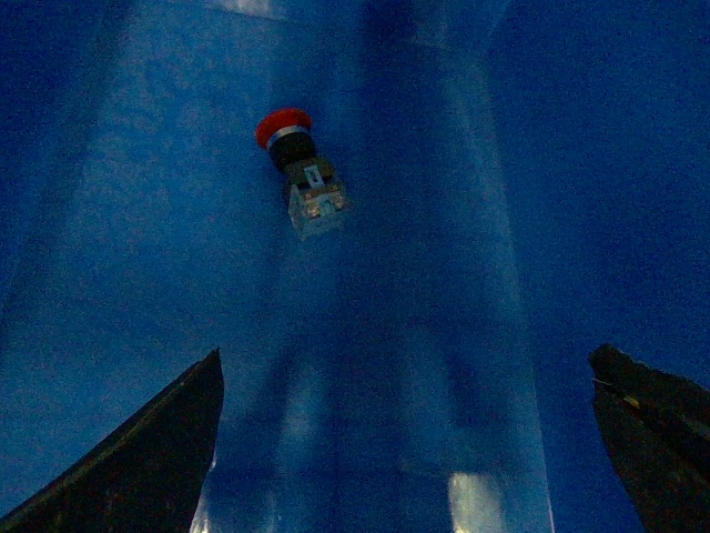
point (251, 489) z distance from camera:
22.7 cm.
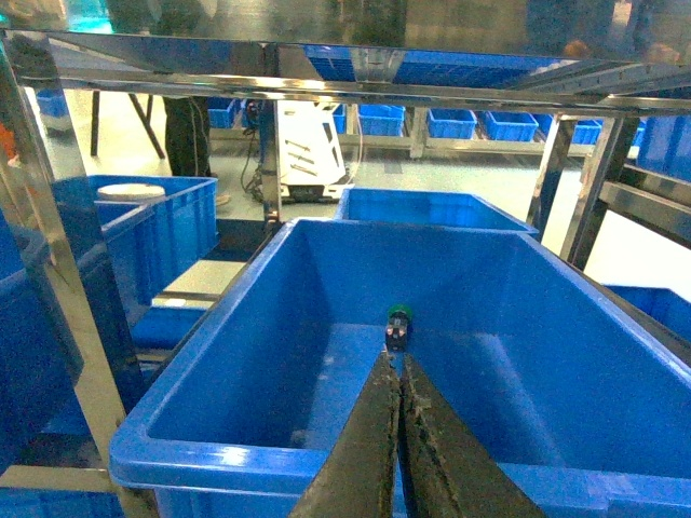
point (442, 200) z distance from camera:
108.8 cm.
